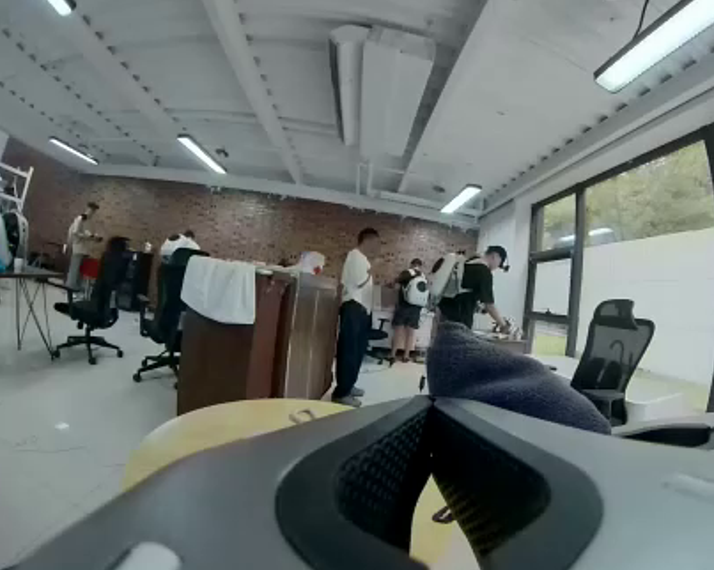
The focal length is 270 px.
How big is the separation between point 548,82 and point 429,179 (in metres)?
2.396

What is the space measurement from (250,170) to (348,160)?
6.433ft

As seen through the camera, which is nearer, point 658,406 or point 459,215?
point 658,406

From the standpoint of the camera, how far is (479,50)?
55.67 inches

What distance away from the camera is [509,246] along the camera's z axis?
3.441 meters

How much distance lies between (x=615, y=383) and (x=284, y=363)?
1.743 m

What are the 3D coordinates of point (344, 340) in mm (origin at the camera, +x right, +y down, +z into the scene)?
(-110, 463, 2235)

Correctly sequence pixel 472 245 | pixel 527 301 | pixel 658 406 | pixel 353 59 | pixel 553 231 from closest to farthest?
pixel 658 406
pixel 353 59
pixel 553 231
pixel 527 301
pixel 472 245

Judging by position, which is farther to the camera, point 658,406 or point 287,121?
point 287,121

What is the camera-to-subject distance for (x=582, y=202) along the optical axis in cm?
228.4

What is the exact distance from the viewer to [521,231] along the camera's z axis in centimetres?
327.5

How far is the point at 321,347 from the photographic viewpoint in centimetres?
190.2

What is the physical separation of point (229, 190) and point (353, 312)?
389.2 cm

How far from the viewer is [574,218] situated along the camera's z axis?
240.3cm

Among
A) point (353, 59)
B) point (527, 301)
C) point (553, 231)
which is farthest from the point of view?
point (527, 301)

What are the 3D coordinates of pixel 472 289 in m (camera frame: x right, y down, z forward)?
(1.006, 0.046, 2.190)

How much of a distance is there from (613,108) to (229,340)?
3261 mm

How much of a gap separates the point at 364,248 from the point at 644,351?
2.154m

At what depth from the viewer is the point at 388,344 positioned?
397.8 cm

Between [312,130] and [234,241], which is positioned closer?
[312,130]

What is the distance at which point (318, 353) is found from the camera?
6.011 ft

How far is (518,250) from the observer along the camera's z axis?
326.3 centimetres

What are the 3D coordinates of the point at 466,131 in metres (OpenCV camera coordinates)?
(1.135, -1.697, 2.469)
